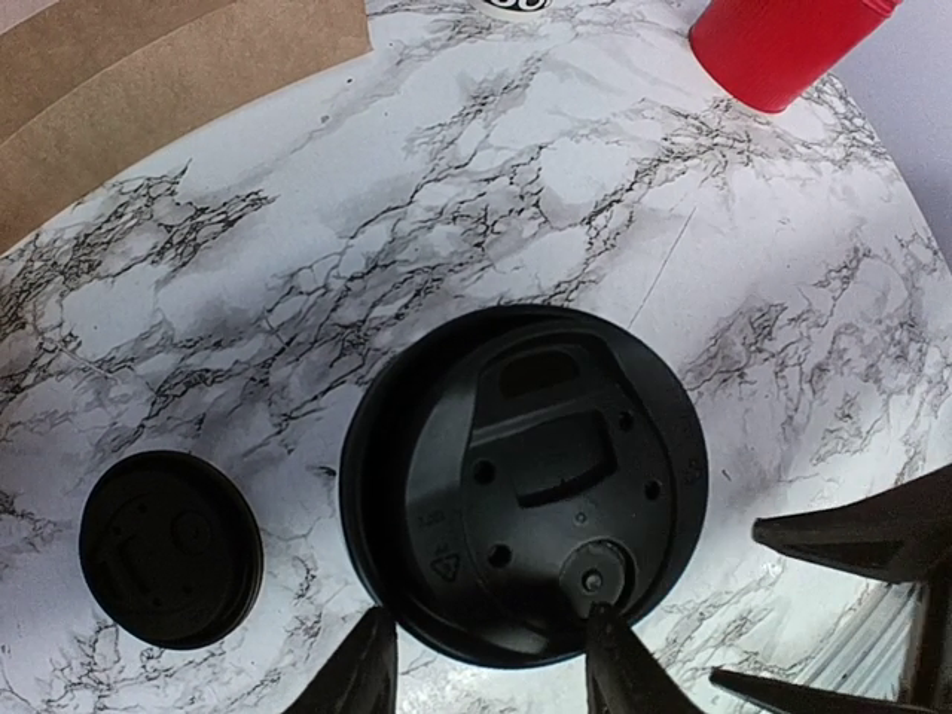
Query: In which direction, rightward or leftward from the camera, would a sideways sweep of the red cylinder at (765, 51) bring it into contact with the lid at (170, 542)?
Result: Leftward.
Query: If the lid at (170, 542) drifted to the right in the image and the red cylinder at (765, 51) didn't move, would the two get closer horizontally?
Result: Yes.
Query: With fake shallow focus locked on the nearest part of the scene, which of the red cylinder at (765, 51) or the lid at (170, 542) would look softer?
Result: The red cylinder.
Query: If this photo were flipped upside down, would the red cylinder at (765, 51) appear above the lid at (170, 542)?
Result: No.
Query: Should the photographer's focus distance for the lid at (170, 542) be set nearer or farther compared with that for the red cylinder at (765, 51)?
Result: Nearer.
